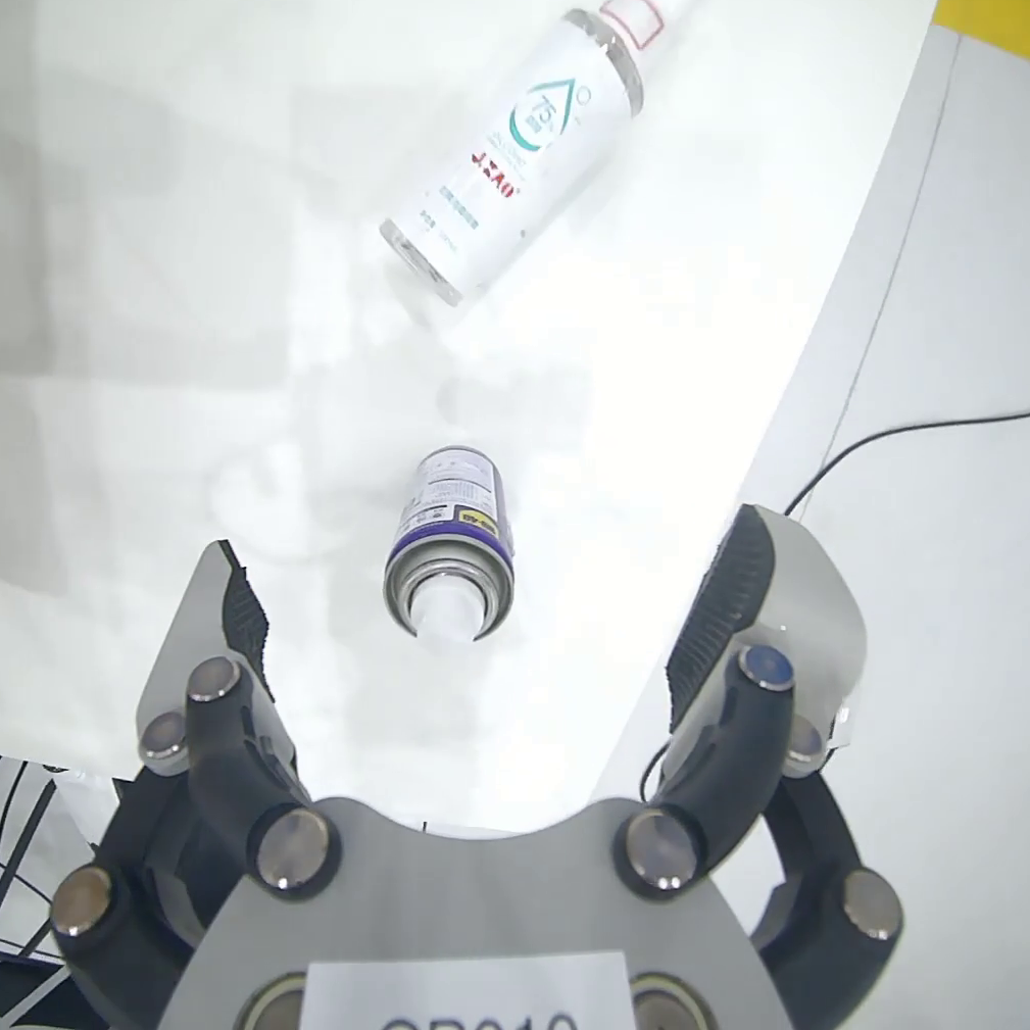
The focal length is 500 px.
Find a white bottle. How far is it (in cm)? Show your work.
Pixel: (568, 103)
Endpoints: (513, 75), (604, 154)
Span in pixels = √((604 − 513)² + (154 − 75)²) = 121 px
Real span ≈ 3.8 cm
Depth = focal length × real span ÷ span in pixels = 500 × 3.8 ÷ 121 = 15.7 cm
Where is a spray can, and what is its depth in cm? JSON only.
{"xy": [449, 575], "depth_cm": 15.8}
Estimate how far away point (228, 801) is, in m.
0.065
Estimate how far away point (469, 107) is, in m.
0.178
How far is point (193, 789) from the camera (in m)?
0.068
